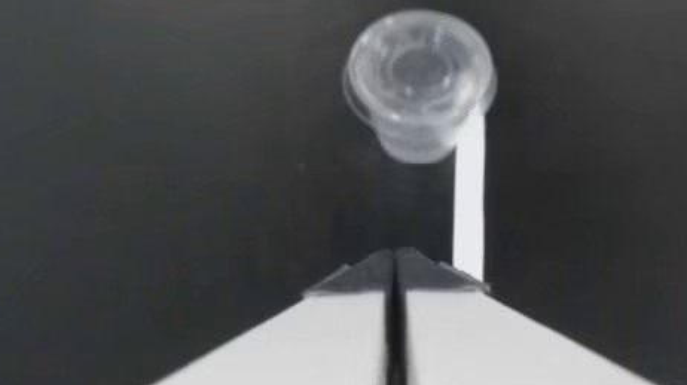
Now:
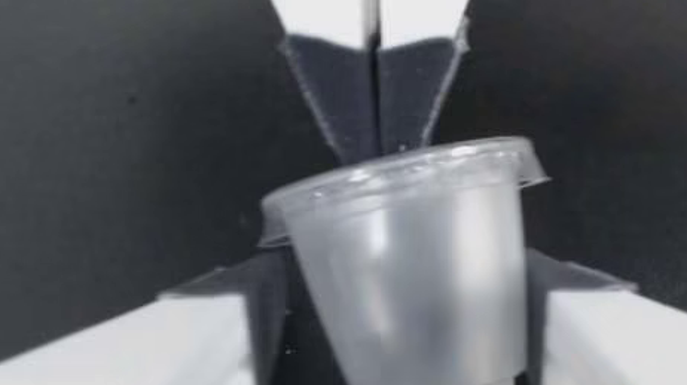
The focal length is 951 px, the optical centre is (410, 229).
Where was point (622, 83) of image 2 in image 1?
[553, 47]
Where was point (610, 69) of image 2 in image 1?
[547, 40]
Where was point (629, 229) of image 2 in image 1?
[549, 117]
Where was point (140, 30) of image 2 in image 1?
[291, 2]
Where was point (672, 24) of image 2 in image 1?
[584, 20]
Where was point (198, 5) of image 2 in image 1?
out of view
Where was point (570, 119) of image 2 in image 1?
[523, 63]
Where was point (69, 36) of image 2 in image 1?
[252, 2]
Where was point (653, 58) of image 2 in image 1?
[571, 36]
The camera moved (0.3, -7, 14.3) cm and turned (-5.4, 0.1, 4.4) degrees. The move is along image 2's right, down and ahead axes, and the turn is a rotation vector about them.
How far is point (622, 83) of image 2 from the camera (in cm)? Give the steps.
In image 1: (553, 47)
Lens distortion: small
With the camera's turn undone = (553, 47) rotated by (5.4, -0.1, -4.4) degrees = (536, -59)
Disparity in y = -59 - 83 = -142 px
Pixels from centre = -59 - 229 = -288 px
Depth = (focal length * move down - pixels from centre * move ahead) / disparity = (951 * (-7) - (-288) * 14.3) / (-142) = (-6657 - (-4118.4)) / (-142) = -2538.6 / (-142) = 17.9 cm
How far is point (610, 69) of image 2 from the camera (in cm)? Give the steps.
In image 1: (547, 40)
Lens distortion: small
With the camera's turn undone = (547, 40) rotated by (5.4, -0.1, -4.4) degrees = (530, -65)
Disparity in y = -65 - 69 = -134 px
Pixels from centre = -65 - 229 = -294 px
Depth = (focal length * move down - pixels from centre * move ahead) / disparity = (951 * (-7) - (-294) * 14.3) / (-134) = (-6657 - (-4204.2)) / (-134) = -2452.8 / (-134) = 18.3 cm
